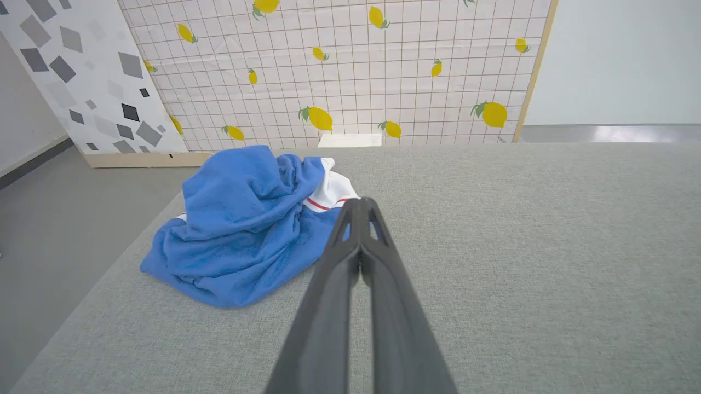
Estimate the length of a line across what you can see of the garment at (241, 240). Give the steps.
True size ≈ 18.6 cm
Edge pixels: (207, 303), (290, 154)
Apparent size = √((290 − 207)² + (303 − 154)²) = 171 px
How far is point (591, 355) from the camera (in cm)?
17.9
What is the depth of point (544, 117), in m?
1.058
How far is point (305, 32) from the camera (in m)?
0.797
